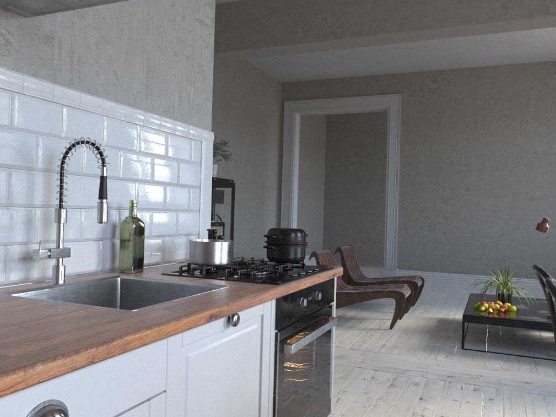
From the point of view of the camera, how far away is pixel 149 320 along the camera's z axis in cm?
109

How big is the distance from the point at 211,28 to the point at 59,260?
61.7 inches

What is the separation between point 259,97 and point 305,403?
241 inches

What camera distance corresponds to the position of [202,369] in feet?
4.17

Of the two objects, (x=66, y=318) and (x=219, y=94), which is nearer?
(x=66, y=318)

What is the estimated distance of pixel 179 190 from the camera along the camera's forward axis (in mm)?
2338

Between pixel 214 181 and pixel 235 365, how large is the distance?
154 inches

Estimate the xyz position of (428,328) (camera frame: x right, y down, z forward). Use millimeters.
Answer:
(1492, 1188, 4761)

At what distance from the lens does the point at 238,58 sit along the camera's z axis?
5.35 metres

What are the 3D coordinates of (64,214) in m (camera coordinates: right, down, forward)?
(-0.68, 0.02, 1.60)

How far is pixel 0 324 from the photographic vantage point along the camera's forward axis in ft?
3.40

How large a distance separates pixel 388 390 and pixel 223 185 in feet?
9.98

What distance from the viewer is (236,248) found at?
22.9ft

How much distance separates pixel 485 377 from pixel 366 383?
0.87 metres

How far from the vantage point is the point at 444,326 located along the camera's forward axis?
191 inches

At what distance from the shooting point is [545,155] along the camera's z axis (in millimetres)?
6566

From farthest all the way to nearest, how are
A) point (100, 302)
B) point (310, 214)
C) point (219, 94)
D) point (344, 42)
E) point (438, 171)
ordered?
point (310, 214), point (438, 171), point (219, 94), point (344, 42), point (100, 302)

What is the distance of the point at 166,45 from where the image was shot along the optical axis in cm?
229

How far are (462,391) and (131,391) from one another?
2630 millimetres

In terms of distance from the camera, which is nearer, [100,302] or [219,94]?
[100,302]

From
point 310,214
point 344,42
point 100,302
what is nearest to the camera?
point 100,302

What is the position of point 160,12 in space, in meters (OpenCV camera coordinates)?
(-0.53, -0.89, 2.24)
